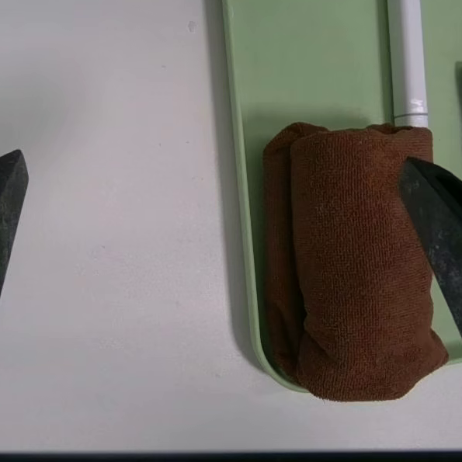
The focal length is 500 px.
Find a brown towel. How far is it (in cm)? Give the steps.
Location: (357, 344)
Endpoints: (341, 130), (361, 400)
Span in pixels = sqrt((361 - 341)^2 + (400 - 130)^2) = 271 px
Real span: about 12.4 cm
Distance from the camera = focal length * real span / span in pixels = 500 * 12.4 / 271 = 22.9 cm
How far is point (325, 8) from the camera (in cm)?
28.8
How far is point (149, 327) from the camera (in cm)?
25.6
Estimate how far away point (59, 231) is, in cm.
24.8
